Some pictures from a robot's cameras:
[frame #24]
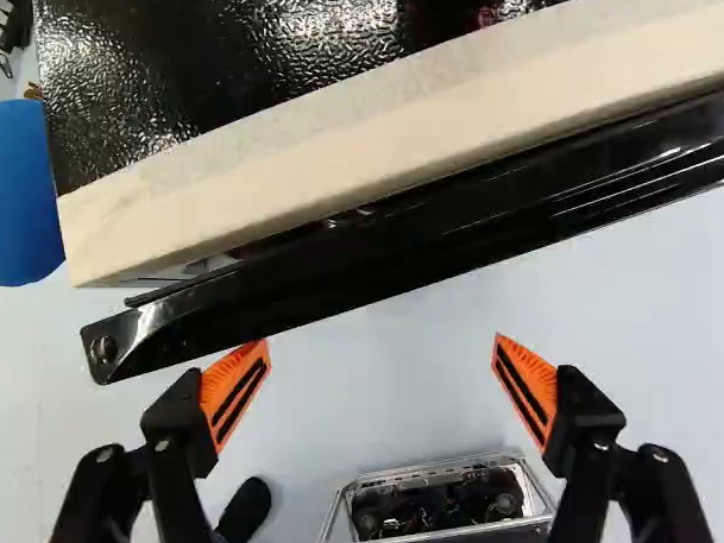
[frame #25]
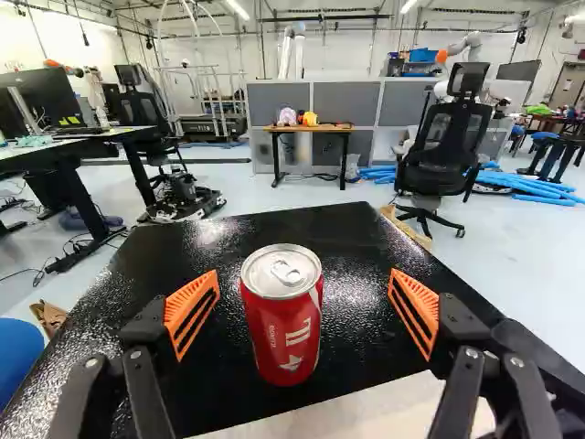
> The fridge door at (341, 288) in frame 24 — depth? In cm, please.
About 14.8 centimetres.
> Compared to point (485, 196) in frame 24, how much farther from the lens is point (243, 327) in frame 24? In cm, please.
About 2.7 centimetres.
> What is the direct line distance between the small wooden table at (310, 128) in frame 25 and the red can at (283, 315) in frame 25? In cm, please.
About 250.2 centimetres.
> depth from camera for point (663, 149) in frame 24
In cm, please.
About 12.2 centimetres.
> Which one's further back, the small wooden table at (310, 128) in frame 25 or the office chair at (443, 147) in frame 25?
The small wooden table.
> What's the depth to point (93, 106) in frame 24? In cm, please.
About 15.6 centimetres.
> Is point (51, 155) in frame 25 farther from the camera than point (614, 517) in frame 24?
Yes.
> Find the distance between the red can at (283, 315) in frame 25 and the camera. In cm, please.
About 13.4 centimetres.
